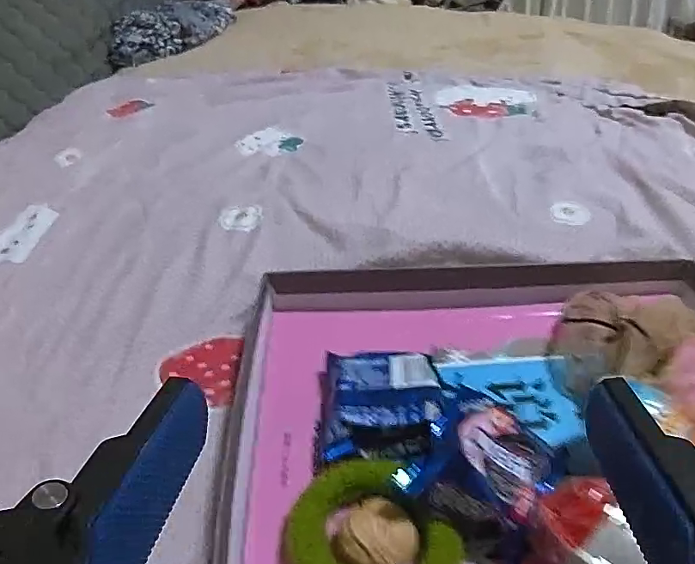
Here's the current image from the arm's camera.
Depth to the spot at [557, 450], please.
That's 23.8 centimetres.
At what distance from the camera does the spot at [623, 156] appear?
About 49.5 centimetres.
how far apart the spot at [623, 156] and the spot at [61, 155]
Around 61.8 centimetres.
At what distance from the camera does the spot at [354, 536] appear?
It's roughly 20.3 centimetres from the lens.
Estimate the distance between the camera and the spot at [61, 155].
It's 52.7 centimetres away.
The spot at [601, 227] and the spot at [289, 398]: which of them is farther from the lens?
The spot at [601, 227] is farther.
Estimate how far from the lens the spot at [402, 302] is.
34.2 centimetres from the camera.
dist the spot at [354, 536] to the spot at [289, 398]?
Roughly 10.2 centimetres in a straight line.
